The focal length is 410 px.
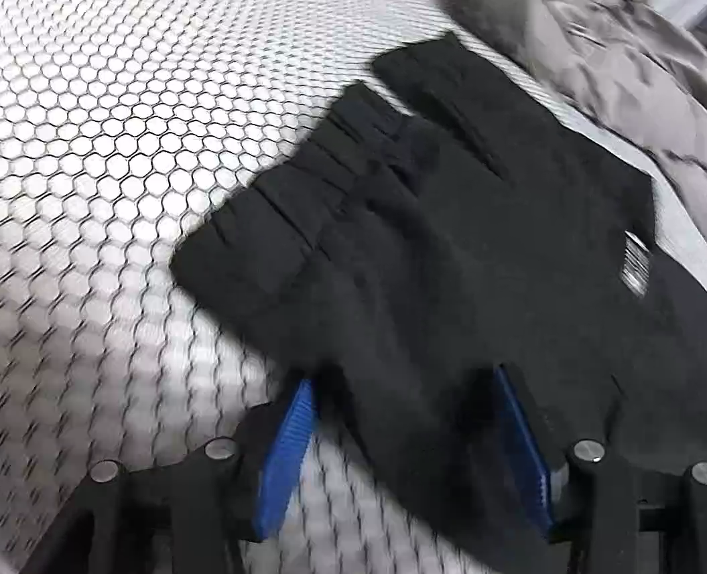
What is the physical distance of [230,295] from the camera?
14.1 cm

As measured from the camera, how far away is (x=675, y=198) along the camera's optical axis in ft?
1.806

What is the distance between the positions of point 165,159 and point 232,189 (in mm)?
32

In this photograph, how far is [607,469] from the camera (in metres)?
0.066

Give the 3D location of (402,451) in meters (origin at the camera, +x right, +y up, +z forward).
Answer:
(0.016, -0.059, 0.138)

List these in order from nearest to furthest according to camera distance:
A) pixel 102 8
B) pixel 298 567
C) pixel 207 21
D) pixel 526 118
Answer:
pixel 298 567 < pixel 102 8 < pixel 207 21 < pixel 526 118

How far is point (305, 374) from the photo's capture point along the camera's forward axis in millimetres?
132

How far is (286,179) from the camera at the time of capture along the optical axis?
172 mm

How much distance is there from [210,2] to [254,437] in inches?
10.51

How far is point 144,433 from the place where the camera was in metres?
0.109

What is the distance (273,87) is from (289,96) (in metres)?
0.011

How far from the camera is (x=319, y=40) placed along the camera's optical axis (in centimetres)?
25.3

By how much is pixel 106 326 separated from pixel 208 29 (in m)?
0.186

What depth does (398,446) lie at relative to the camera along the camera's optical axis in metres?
0.138

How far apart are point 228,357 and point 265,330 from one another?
0.63 inches

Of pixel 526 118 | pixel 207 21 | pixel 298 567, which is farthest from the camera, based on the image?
pixel 526 118

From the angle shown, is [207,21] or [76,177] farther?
[207,21]

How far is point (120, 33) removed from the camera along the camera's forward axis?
6.49 inches

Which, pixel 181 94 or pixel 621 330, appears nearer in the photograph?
pixel 181 94

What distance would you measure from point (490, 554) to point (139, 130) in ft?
0.747

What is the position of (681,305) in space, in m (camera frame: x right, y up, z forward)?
(0.302, -0.022, 0.294)

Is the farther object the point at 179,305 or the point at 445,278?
the point at 445,278

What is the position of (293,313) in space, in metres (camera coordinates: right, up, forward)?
(-0.021, -0.009, 0.143)
